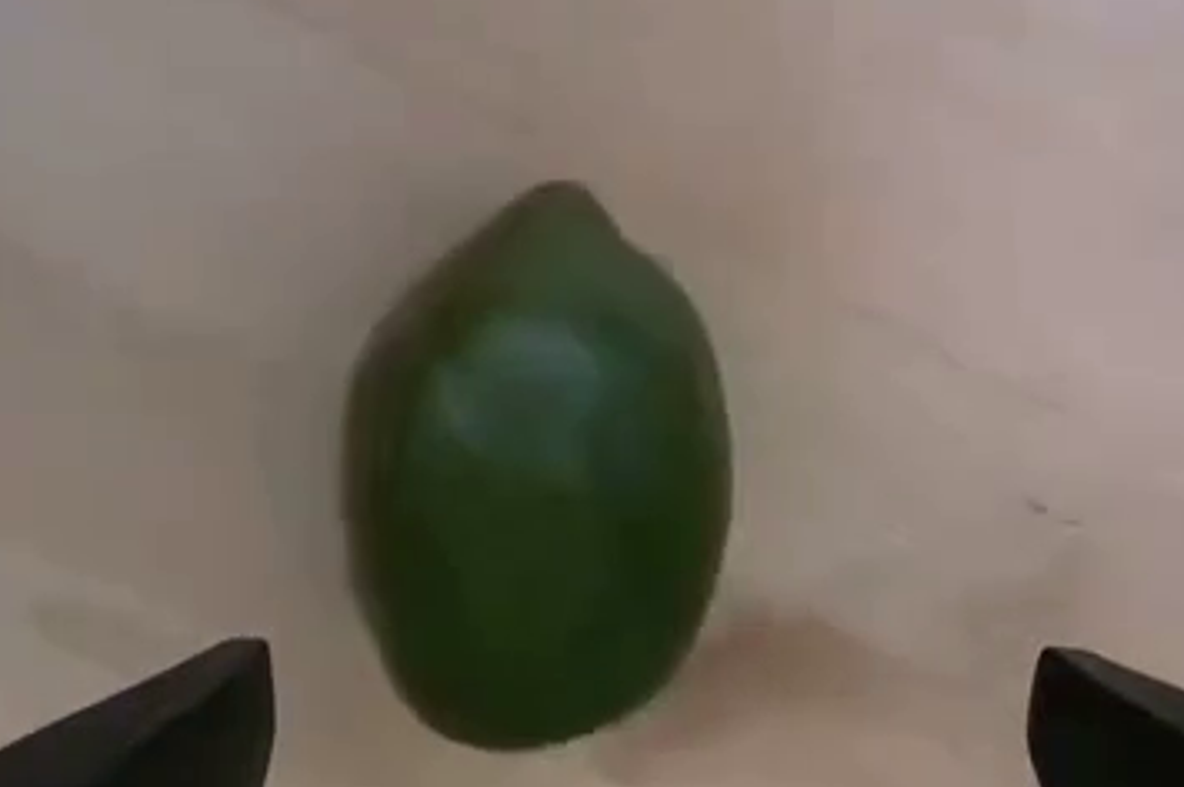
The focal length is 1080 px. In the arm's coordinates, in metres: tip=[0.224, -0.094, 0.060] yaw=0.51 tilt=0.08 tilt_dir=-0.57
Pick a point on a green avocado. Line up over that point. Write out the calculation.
Green avocado: pixel (545, 471)
Where the gripper would land: (599, 564)
Error right in the picture ≈ -0.007 m
Error up in the picture ≈ 0.012 m
Picture right, in the arm's axes = (cos(yaw), sin(yaw)) = (cos(0.51), sin(0.51)) = (0.873, 0.488)
Picture up, in the arm's axes = (-sin(yaw), cos(yaw)) = (-0.488, 0.873)
Move = error right * picture right + error up * picture up = -0.007 * (0.873, 0.488) + 0.012 * (-0.488, 0.873) = (-0.012, 0.007) m
Goal = tip + move = (0.224, -0.094) + (-0.012, 0.007) = (0.212, -0.087) m
Length of the move = sqrt((-0.012)^2 + 0.007^2) = 0.014 m
Lined up already (within 0.02 m)? 0.014 < 0.02, so yes
